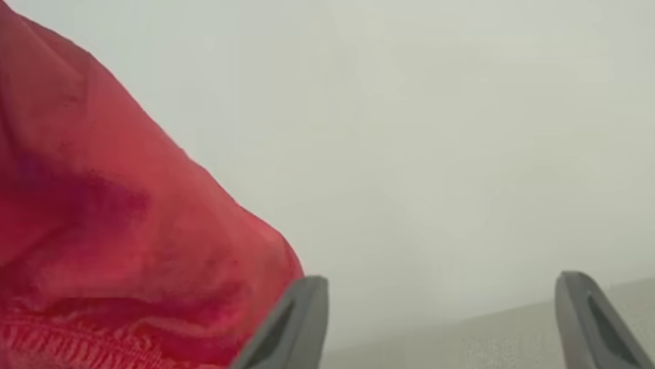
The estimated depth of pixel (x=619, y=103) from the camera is 53.1cm.
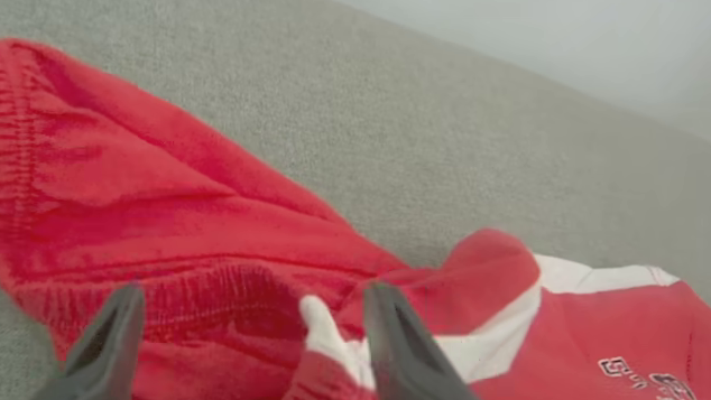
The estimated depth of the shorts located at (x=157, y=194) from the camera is 15.2cm.
